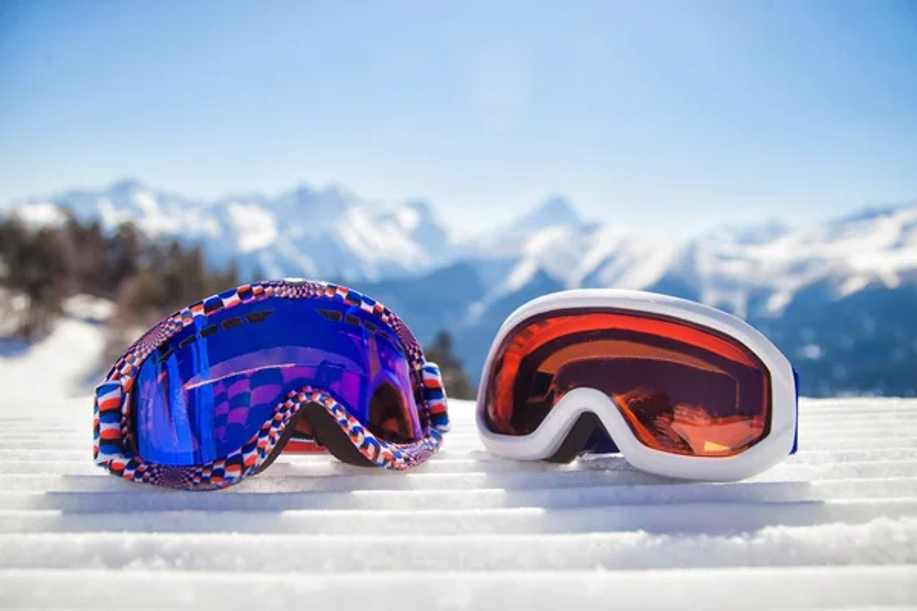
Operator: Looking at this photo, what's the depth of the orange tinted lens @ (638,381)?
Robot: Its depth is about 46.7 cm.
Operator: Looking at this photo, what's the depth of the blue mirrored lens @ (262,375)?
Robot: Its depth is about 46.8 cm.
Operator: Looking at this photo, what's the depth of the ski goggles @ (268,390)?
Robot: Its depth is about 46.5 cm.
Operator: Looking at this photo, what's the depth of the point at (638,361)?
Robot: Its depth is about 46.8 cm.
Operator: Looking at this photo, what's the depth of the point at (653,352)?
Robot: Its depth is about 46.3 cm.
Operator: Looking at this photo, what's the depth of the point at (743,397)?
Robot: Its depth is about 43.6 cm.
